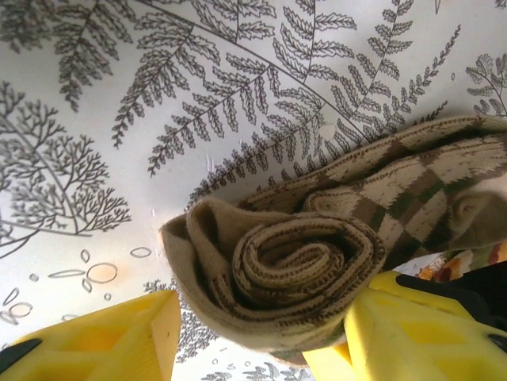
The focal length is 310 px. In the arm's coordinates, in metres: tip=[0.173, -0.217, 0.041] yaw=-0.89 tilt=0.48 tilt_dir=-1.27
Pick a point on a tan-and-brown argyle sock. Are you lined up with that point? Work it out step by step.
Tan-and-brown argyle sock: at (302, 266)
Going straight down, the gripper lands at: (262, 304)
Gap right in the image: about 0.011 m
Gap up in the image: about 0.014 m
Image right, in the arm's axes = (cos(yaw), sin(yaw)) = (cos(-0.89), sin(-0.89)) = (0.629, -0.777)
Image up, in the arm's axes = (-sin(yaw), cos(yaw)) = (0.777, 0.629)
Move = gap right * image right + gap up * image up = 0.011 * (0.629, -0.777) + 0.014 * (0.777, 0.629) = (0.018, 0.000) m
New position = tip + move = (0.173, -0.217) + (0.018, 0.000) = (0.191, -0.217) m
Distance to move = sqrt(0.018^2 + 0.000^2) = 0.018 m
Lined up (within 0.02 m)? 0.018 < 0.02, so yes
